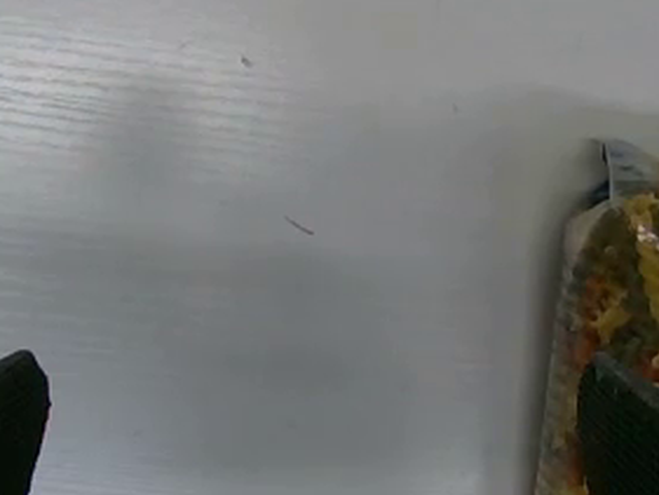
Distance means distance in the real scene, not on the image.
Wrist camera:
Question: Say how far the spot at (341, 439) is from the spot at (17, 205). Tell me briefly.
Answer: roughly 13.6 cm

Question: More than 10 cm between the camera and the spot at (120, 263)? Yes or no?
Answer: yes

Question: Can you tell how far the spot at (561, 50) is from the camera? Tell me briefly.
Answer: 32.5 cm from the camera.

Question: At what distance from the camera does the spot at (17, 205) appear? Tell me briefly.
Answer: 29.5 cm, roughly.

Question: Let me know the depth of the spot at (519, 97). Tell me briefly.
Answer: About 32.4 cm.

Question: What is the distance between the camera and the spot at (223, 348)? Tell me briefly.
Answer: Looks like 31.4 cm.

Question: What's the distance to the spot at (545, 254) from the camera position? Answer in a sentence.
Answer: The spot at (545, 254) sits about 33.3 cm away.

